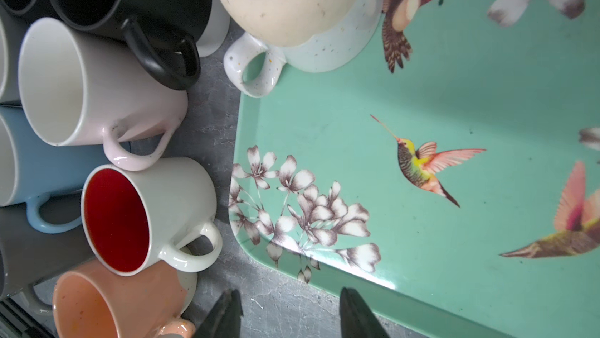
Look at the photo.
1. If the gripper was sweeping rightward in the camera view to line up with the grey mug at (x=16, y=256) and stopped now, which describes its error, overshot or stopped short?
overshot
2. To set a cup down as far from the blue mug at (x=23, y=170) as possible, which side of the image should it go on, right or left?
right
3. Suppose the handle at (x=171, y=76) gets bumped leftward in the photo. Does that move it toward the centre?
no
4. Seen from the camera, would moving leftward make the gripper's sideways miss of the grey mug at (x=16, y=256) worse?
no
